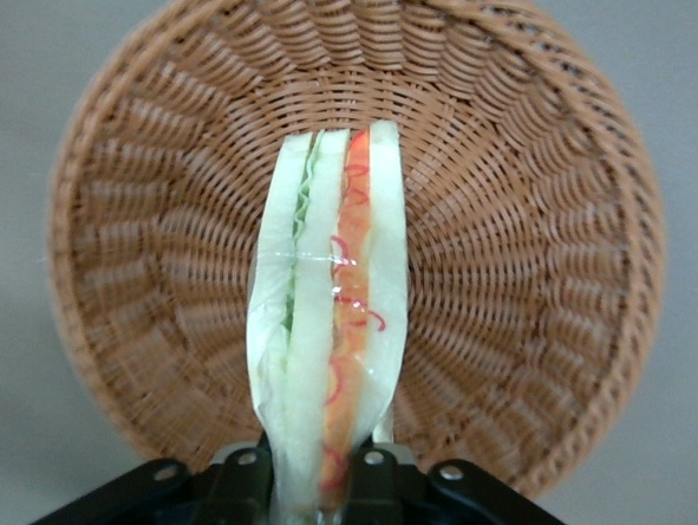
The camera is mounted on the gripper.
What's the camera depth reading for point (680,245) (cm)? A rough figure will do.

25

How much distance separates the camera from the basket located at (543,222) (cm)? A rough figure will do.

24

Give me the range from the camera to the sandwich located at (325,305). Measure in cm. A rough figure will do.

14

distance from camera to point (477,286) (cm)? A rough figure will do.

25

